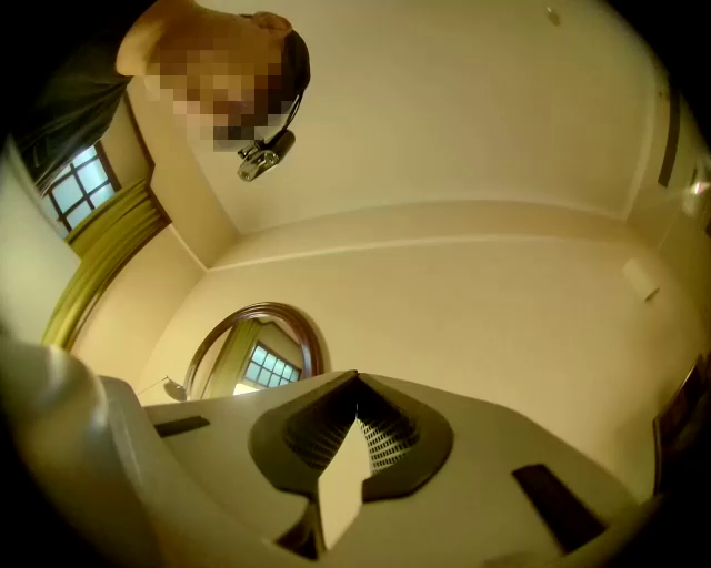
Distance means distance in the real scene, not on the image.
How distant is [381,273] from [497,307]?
0.481m

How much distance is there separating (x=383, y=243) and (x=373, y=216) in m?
0.302

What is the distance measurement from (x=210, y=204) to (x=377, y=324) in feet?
6.887

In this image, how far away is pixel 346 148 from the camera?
88.1cm

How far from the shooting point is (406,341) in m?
0.528

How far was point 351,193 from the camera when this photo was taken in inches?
42.12

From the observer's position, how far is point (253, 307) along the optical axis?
78.4cm

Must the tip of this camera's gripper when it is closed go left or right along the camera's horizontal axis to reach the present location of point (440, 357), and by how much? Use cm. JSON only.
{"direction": "right", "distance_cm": 26.3}

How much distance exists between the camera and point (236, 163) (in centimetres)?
109.3

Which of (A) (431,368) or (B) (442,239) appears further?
(B) (442,239)

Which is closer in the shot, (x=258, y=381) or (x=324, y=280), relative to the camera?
(x=258, y=381)

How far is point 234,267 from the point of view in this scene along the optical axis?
117.1 centimetres

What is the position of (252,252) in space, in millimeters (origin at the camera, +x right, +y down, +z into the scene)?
(-864, -288, 1231)

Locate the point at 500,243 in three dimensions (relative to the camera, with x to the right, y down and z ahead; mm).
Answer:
(690, -212, 651)

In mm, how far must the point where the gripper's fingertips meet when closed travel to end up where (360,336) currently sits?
486

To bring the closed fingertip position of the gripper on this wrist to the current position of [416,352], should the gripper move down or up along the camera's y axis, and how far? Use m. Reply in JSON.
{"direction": "down", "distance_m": 0.154}

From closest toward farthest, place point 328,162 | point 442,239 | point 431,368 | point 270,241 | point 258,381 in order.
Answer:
point 431,368, point 258,381, point 442,239, point 328,162, point 270,241

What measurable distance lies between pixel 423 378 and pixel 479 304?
1.117 ft

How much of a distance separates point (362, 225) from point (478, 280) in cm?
69.3

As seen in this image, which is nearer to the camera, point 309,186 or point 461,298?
point 461,298

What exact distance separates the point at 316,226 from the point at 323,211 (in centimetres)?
16.8

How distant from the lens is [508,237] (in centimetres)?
64.0

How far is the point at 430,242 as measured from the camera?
30.23 inches

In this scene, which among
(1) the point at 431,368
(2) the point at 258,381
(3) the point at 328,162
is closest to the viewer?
(1) the point at 431,368

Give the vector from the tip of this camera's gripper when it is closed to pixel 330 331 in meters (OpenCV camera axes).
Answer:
(-0.096, 0.114, 0.510)

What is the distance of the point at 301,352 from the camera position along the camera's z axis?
1.904 feet

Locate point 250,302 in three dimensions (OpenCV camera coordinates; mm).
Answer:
(-603, 85, 846)
